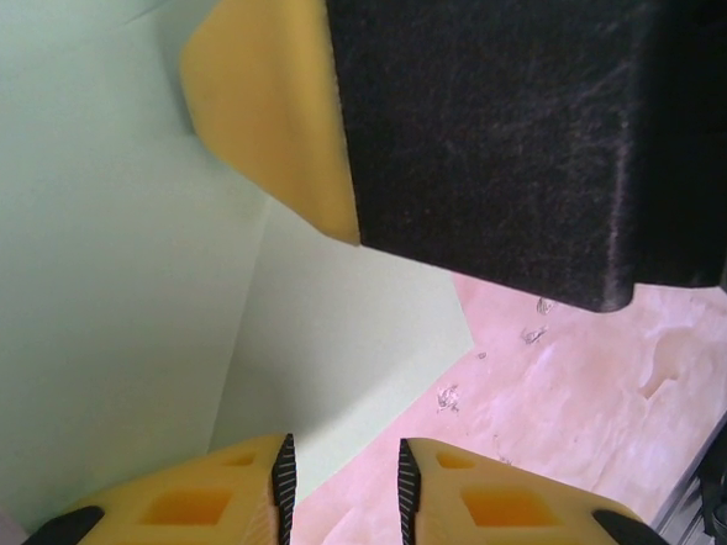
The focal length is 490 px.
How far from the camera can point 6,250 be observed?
2.74 inches

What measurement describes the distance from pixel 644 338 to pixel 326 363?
15.1 cm

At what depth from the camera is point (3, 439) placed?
2.84 inches

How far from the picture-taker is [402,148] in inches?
2.11

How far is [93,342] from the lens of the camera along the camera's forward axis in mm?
78

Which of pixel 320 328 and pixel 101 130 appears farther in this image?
pixel 320 328

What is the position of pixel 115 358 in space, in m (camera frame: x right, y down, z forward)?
(-0.042, 0.015, 0.081)

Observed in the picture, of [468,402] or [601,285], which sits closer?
[601,285]

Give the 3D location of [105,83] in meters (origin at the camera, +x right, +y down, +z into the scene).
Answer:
(-0.041, -0.030, 0.075)

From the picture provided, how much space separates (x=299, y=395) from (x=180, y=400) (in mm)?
25

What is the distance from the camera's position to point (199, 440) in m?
0.091

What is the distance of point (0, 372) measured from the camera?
7.1 cm

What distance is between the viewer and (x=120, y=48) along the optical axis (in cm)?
7.5

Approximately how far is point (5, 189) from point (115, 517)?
4.9cm

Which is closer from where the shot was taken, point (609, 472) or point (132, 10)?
point (132, 10)

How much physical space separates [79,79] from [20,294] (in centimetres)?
3.4

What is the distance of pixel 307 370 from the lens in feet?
0.341

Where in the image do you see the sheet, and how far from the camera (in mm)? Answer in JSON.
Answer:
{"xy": [93, 291], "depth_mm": 77}
